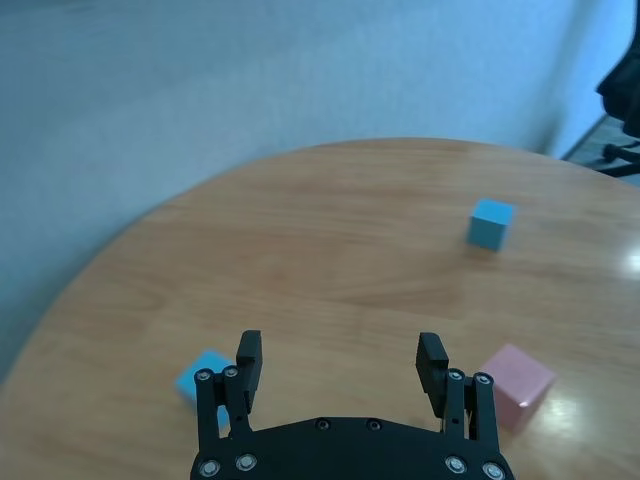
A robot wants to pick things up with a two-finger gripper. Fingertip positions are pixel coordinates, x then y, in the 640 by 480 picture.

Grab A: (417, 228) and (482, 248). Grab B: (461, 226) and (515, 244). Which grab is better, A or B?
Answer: B

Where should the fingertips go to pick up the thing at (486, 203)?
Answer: [[460, 224], [518, 239]]

